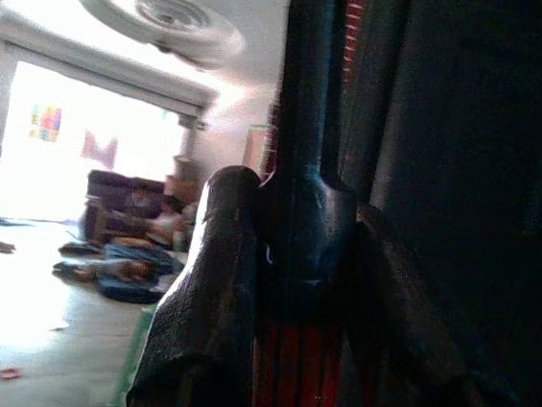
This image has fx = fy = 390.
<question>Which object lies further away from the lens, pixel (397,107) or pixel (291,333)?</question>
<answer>pixel (397,107)</answer>
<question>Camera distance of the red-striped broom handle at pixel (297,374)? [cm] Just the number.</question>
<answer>8.4</answer>
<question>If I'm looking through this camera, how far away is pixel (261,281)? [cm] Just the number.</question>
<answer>7.9</answer>
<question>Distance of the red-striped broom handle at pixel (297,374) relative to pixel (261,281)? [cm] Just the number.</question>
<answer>2.3</answer>
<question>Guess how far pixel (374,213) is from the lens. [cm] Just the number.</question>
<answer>8.5</answer>
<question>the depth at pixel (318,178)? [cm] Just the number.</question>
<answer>7.5</answer>
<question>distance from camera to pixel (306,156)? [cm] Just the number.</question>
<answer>7.4</answer>
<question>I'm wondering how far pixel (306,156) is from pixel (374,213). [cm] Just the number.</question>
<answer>2.2</answer>
